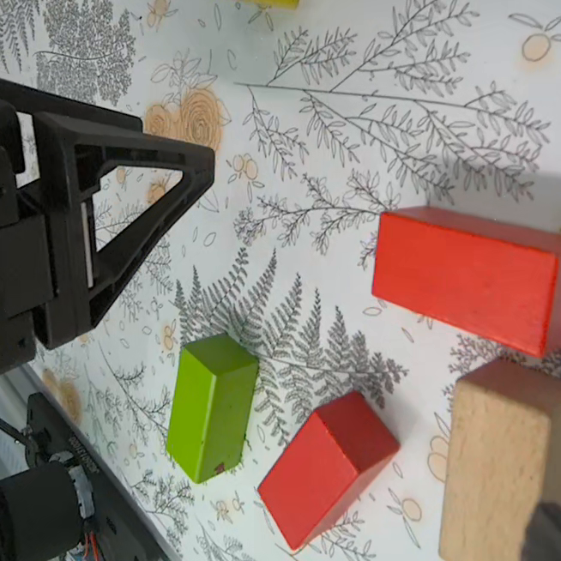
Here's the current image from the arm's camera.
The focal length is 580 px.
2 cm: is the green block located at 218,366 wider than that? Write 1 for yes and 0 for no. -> 1
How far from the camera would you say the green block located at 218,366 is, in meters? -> Looks like 0.285 m.
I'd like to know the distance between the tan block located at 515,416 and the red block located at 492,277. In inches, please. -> It's about 1.5 in.
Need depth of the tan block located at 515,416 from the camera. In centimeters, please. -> The camera is 17.1 cm from the tan block located at 515,416.
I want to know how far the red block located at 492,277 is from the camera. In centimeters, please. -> I'd estimate 17.3 cm.
